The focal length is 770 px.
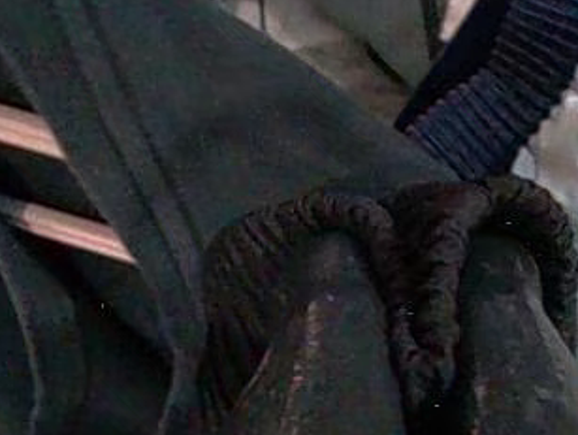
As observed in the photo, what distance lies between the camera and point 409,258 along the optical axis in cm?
8.2

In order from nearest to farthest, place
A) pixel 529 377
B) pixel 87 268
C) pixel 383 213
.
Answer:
pixel 529 377
pixel 383 213
pixel 87 268

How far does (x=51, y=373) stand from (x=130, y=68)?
91 millimetres

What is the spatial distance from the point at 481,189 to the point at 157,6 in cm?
10.4

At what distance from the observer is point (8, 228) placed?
0.207m

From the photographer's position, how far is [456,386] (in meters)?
0.065

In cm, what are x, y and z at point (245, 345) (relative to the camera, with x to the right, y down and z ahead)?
(-0.6, 1.7, 10.1)

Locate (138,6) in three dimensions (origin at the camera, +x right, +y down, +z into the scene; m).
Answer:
(-0.033, -0.046, 0.171)

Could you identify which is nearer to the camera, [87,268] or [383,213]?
[383,213]

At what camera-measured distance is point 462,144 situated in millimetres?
237

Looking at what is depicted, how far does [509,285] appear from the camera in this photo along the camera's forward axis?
7.6 cm

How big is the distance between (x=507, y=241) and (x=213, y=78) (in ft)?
0.322

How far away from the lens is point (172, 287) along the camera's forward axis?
175mm

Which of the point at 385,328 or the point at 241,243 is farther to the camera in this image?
the point at 241,243

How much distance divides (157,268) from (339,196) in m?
0.090

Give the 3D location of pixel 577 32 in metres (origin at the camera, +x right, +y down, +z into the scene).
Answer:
(0.089, -0.057, 0.229)

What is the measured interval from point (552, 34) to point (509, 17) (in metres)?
0.015

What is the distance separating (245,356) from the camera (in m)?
0.101

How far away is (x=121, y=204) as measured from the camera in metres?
0.170

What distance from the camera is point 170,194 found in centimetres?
17.2

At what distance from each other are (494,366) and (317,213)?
0.035 meters

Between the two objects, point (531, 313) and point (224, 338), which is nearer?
point (531, 313)

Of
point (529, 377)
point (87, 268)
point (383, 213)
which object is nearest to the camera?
point (529, 377)
